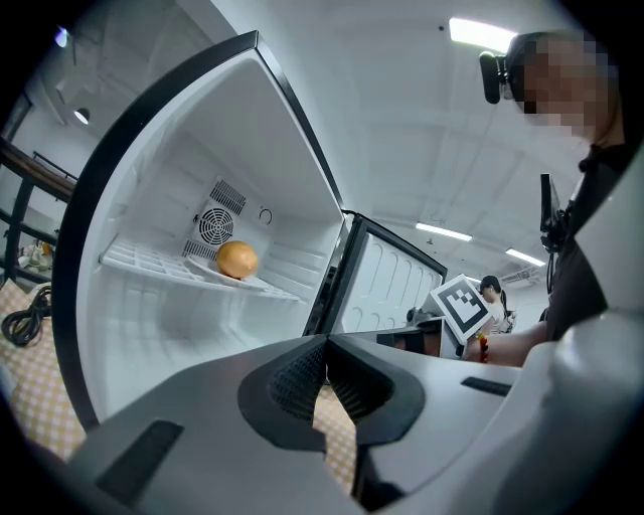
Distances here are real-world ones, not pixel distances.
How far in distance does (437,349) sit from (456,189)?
3.81m

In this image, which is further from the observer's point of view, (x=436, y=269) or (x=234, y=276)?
(x=436, y=269)

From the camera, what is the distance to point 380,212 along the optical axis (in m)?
4.24

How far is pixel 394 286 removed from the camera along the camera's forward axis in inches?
16.54

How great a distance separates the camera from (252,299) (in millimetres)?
425

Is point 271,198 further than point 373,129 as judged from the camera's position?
No

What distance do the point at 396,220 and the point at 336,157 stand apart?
10.243 ft

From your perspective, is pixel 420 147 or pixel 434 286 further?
pixel 420 147

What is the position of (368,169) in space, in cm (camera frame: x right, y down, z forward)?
(98.6, -197.0, 298.8)

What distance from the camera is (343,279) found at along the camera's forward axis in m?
0.36

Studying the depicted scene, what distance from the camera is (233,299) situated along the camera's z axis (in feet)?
1.29

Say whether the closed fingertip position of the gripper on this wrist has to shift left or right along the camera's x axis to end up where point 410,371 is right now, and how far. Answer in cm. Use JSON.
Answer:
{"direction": "right", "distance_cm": 3.3}

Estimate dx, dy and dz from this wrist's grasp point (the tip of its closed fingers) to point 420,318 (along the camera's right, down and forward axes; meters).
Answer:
(0.098, 0.013, 0.036)

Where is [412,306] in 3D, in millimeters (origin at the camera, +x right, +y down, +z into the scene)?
(283, 153, 436)

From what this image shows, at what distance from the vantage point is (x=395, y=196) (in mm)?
3419

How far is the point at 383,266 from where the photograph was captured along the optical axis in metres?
0.41

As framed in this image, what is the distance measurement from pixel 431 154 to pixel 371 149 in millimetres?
1118

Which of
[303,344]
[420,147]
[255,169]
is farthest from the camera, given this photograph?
[420,147]

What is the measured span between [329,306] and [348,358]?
11.06 inches

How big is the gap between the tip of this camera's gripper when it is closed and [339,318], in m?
0.27

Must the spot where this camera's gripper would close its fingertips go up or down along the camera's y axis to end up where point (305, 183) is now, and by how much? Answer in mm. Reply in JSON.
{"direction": "up", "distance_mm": 208}

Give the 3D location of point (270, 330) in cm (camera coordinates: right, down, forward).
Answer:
(-14.7, 19.6, 38.0)

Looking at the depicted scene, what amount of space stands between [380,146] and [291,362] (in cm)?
336.5

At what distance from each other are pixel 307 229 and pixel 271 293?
0.21m

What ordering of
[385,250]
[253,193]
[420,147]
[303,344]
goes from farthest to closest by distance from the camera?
[420,147] → [385,250] → [253,193] → [303,344]

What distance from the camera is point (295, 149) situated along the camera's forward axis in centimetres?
20.9

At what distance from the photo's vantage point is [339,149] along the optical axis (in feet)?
5.95
